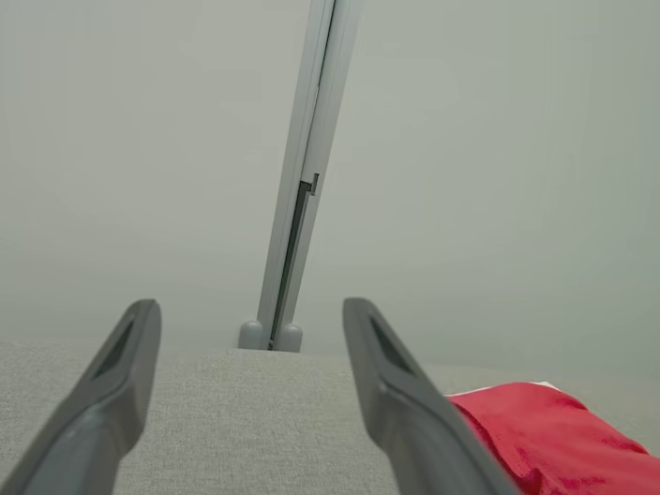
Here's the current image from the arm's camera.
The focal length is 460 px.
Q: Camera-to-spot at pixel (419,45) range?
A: About 70.5 cm.
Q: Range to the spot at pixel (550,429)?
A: About 31.7 cm.
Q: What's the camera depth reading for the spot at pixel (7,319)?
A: About 65.3 cm.
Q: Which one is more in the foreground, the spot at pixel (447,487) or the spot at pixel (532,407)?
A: The spot at pixel (447,487).
